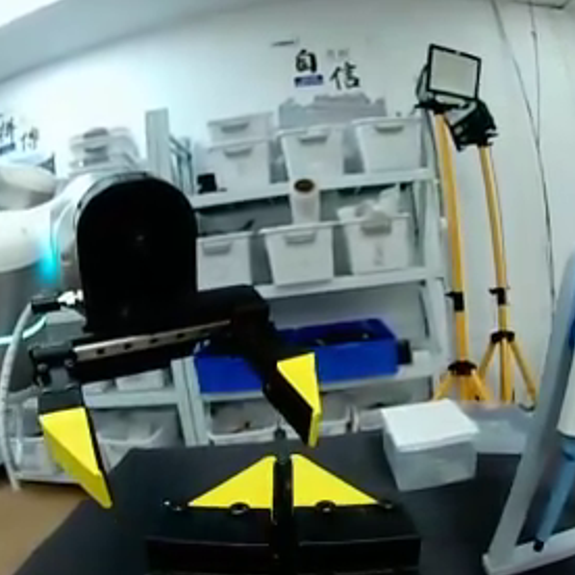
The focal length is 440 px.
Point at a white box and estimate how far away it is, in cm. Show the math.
Location: (298, 248)
Endpoints: (269, 256), (331, 251)
Size in the image = sqrt((331 - 269)^2 + (256 - 251)^2) = 62 px
Real size: about 24.8 cm
Depth = focal length * real size / size in the image = 440 * 24.8 / 62 = 176.0 cm
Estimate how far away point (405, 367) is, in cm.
185.3
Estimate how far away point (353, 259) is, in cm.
179.4
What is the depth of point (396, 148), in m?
1.751
